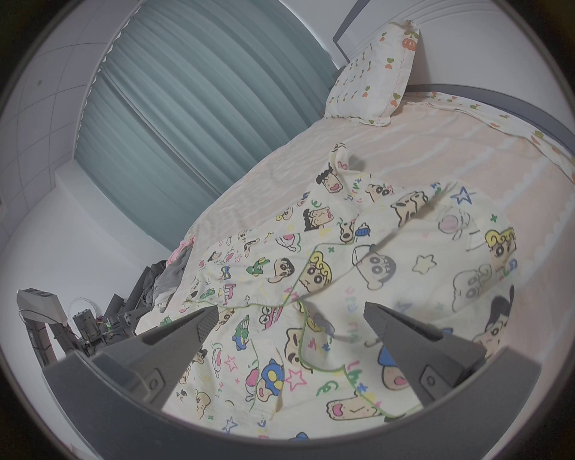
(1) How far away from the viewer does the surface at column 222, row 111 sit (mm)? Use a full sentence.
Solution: Relative to the camera, the surface at column 222, row 111 sits at a depth of 1110 mm.
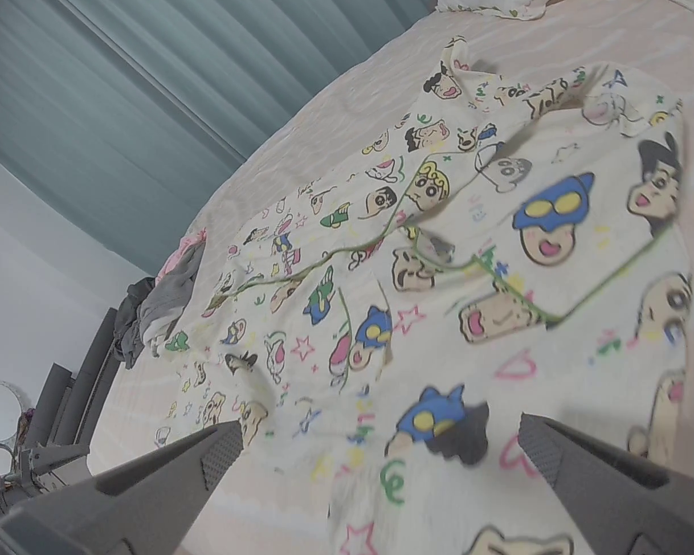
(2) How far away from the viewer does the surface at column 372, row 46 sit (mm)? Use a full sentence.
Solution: Relative to the camera, the surface at column 372, row 46 sits at a depth of 1207 mm.
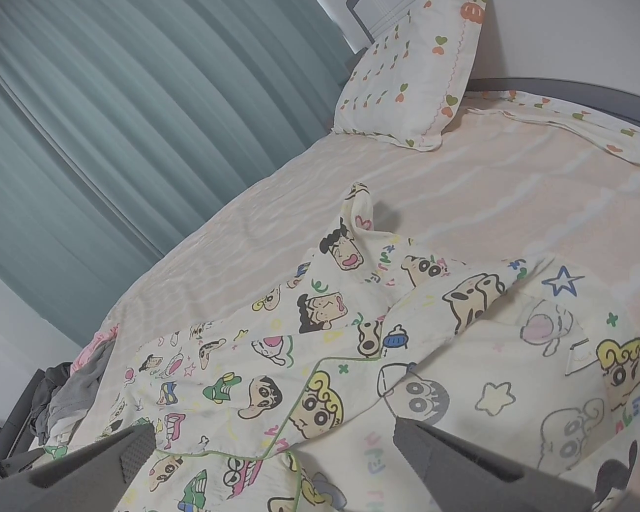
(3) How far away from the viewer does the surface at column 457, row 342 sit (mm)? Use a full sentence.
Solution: Relative to the camera, the surface at column 457, row 342 sits at a depth of 155 mm.
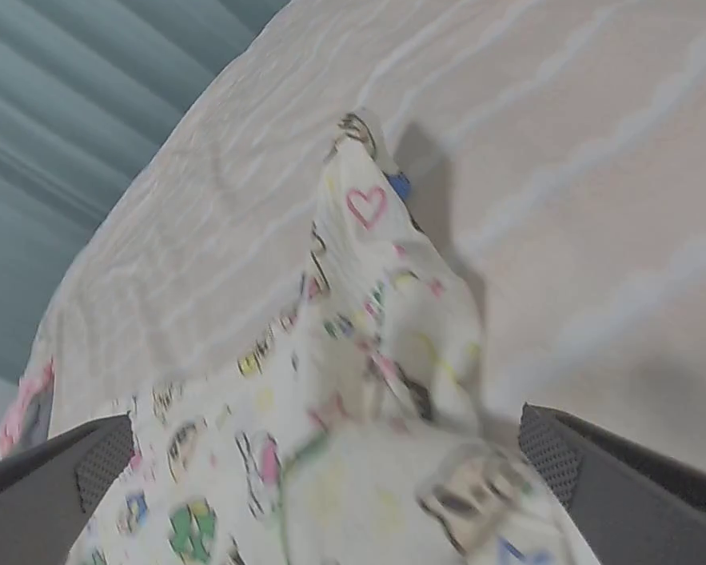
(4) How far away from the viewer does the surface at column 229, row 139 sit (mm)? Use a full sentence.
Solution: Relative to the camera, the surface at column 229, row 139 sits at a depth of 630 mm.
